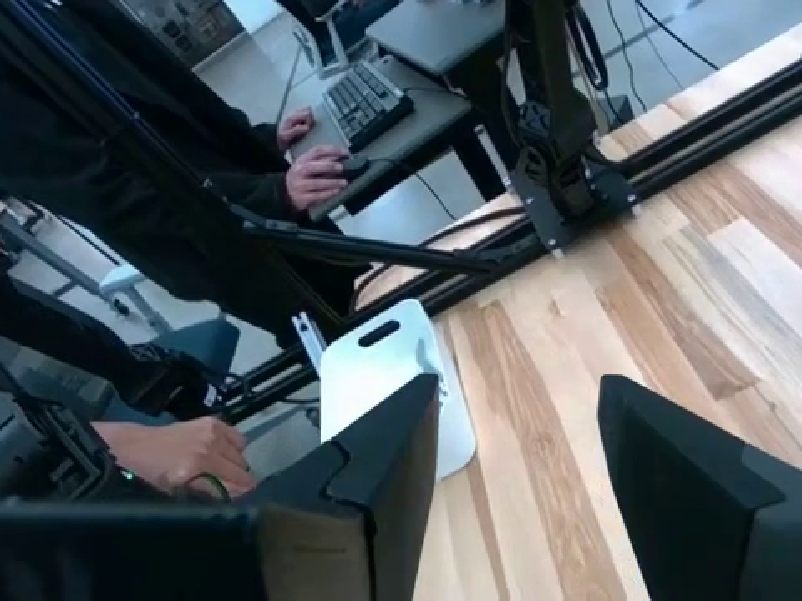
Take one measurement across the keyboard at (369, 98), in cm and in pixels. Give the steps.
True span: about 14.4 cm
Opposite edges: (336, 123), (390, 83)
Apparent span = sqrt((390 - 336)^2 + (123 - 83)^2) = 67 px
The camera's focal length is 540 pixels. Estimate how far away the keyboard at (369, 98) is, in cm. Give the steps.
Distance from the camera = focal length * true span / apparent span = 540 * 14.4 / 67 = 116.1 cm
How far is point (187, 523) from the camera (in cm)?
3.5
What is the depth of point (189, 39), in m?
4.502
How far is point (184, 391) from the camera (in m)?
0.746
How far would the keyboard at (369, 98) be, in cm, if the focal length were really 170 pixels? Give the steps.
Distance from the camera = focal length * true span / apparent span = 170 * 14.4 / 67 = 36.5 cm
